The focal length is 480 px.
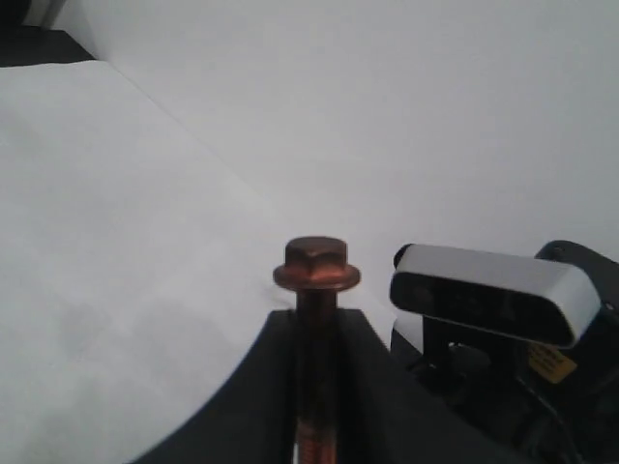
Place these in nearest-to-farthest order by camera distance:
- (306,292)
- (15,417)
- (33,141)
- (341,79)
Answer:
(306,292) < (15,417) < (33,141) < (341,79)

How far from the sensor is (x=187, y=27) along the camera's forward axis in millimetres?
657

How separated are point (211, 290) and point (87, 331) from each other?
14.1 centimetres

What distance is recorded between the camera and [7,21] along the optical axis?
65.5 cm

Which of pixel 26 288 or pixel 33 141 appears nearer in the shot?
pixel 26 288

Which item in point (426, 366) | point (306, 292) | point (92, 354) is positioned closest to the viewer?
point (306, 292)

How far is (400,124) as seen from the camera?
0.602 meters

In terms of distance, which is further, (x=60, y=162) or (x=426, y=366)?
(x=60, y=162)

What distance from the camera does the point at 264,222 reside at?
66.4cm

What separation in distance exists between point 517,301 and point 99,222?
40.7cm

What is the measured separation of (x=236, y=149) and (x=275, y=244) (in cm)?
15.3

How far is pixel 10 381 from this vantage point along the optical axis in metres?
0.314

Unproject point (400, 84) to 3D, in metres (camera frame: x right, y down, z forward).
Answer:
(0.111, -0.156, 0.588)

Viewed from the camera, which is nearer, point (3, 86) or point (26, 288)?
point (26, 288)

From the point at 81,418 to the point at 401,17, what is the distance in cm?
51.2

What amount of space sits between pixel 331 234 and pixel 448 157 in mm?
193

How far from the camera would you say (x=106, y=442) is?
0.327 meters

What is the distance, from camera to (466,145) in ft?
1.915

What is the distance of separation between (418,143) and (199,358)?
14.34 inches

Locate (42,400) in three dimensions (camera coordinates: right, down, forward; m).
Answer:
(-0.177, 0.125, 0.318)

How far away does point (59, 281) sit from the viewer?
1.285 ft

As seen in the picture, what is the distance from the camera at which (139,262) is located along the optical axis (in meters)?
0.462

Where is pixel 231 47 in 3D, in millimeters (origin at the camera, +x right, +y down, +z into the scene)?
(-106, -220, 645)
